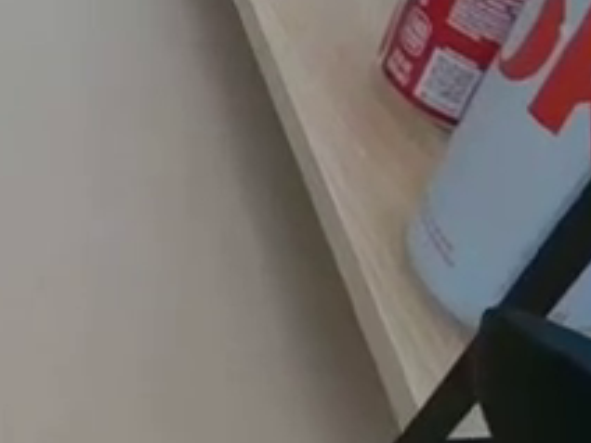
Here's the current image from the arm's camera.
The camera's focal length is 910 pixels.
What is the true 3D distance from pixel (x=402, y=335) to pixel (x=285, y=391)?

1.9in

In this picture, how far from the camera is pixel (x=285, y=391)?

11.3in

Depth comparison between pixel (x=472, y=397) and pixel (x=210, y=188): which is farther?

pixel (x=210, y=188)

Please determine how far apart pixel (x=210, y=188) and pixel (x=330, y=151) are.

2.2in

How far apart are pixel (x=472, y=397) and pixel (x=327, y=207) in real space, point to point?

3.4in

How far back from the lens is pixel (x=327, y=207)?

11.5in

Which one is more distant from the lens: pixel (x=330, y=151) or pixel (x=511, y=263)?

pixel (x=330, y=151)

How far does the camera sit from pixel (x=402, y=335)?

10.2in

